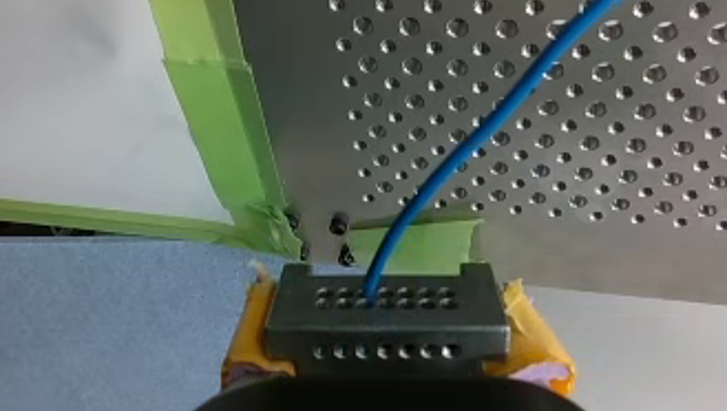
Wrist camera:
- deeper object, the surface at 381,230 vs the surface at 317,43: The surface at 381,230
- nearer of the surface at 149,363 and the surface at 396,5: The surface at 396,5
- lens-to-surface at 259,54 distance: 0.320 m
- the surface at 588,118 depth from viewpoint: 0.309 m
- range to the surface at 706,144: 0.305 m
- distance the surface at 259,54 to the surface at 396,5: 0.074 m
